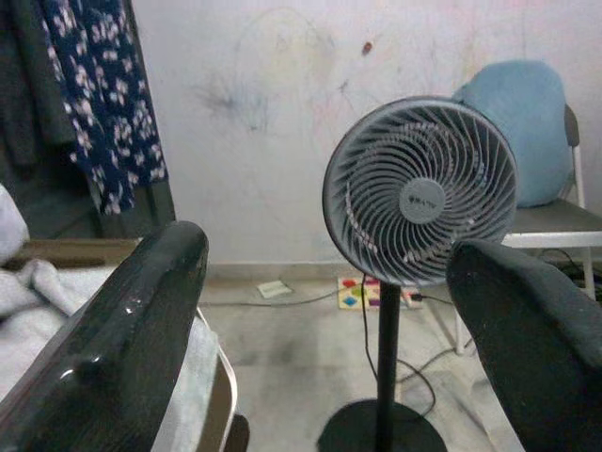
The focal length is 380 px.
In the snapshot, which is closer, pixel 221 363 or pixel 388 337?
pixel 221 363

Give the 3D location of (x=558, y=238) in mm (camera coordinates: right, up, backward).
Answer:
(668, -33, -1008)

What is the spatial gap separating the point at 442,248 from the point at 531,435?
48.6 cm

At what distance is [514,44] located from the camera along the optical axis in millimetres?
1197

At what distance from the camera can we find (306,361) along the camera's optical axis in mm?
1127

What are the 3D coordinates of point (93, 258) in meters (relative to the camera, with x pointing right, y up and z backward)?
(-0.186, -0.029, -0.339)

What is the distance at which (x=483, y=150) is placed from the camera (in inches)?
19.81

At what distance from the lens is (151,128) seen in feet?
3.634

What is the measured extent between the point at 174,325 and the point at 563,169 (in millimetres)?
1394

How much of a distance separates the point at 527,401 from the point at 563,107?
4.576 ft

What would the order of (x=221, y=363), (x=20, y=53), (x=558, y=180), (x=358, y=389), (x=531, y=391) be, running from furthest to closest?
(x=558, y=180), (x=358, y=389), (x=20, y=53), (x=221, y=363), (x=531, y=391)

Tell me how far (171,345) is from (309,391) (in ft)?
3.420

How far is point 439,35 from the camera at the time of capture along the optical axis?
1193mm

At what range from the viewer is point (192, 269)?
0.284ft

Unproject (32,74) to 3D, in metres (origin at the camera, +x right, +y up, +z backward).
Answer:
(-0.520, 0.289, -0.734)

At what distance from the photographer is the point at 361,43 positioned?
1.207m

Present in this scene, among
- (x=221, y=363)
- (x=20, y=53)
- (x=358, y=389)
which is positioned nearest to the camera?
(x=221, y=363)

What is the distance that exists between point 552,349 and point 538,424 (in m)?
0.016

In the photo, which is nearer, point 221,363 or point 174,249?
point 174,249

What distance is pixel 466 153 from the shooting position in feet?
1.653

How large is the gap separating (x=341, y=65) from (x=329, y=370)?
93.7 centimetres

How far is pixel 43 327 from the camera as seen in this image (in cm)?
21.5
